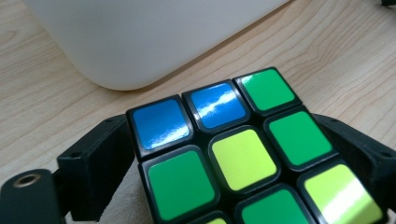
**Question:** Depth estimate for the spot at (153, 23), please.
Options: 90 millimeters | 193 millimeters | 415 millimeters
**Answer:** 90 millimeters

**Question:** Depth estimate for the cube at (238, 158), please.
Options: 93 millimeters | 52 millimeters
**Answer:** 52 millimeters

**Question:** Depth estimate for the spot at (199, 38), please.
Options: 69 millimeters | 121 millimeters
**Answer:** 121 millimeters

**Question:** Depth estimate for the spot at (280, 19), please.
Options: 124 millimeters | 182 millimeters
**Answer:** 182 millimeters

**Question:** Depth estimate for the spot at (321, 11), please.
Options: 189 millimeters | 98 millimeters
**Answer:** 189 millimeters

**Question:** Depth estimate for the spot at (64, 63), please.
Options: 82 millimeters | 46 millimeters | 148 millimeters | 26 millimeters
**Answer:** 148 millimeters

